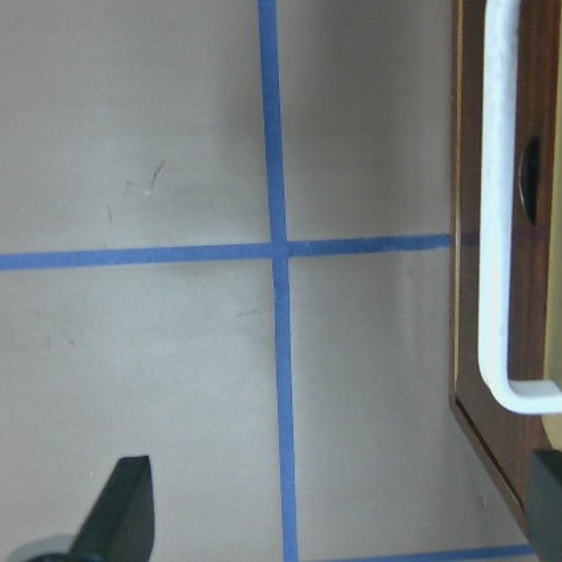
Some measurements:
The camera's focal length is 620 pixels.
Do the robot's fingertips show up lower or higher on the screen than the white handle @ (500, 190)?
lower
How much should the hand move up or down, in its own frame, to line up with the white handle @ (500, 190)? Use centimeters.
7.0 up
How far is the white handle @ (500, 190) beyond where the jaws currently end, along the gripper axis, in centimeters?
6.9
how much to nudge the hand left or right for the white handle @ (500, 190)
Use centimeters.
6.3 right
